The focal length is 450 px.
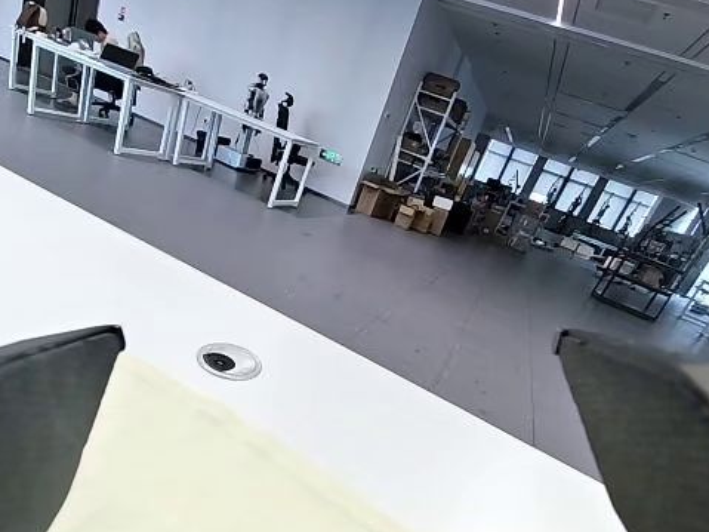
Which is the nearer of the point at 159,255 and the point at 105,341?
the point at 105,341

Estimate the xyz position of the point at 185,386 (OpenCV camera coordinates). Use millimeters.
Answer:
(-135, 96, 347)

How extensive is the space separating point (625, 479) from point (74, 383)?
0.315 feet

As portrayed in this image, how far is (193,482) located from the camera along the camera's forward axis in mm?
265

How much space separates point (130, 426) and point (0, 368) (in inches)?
10.67

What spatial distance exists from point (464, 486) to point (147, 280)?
1.253 feet

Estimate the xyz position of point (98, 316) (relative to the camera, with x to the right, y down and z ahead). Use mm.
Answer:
(-232, 46, 398)

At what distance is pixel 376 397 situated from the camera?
0.423 meters

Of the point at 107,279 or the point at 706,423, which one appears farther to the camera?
the point at 107,279

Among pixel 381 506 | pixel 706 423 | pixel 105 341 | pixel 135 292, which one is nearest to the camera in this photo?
pixel 706 423

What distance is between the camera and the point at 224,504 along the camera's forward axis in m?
0.257

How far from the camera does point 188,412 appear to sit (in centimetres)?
31.9

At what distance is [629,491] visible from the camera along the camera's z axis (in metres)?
0.070

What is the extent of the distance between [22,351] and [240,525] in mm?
230

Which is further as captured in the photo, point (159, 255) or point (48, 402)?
point (159, 255)

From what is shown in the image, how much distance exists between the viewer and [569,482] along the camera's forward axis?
397mm

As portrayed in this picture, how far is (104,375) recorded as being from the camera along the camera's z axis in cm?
8.8

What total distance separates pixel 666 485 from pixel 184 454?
28.6 cm

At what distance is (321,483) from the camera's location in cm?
29.8

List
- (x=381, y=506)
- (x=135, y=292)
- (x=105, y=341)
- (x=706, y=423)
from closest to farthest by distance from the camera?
(x=706, y=423) → (x=105, y=341) → (x=381, y=506) → (x=135, y=292)

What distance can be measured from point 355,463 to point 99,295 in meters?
0.295

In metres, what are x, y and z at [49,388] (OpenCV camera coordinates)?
(-0.050, 0.020, 0.071)

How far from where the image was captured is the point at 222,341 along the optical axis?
1.390 ft
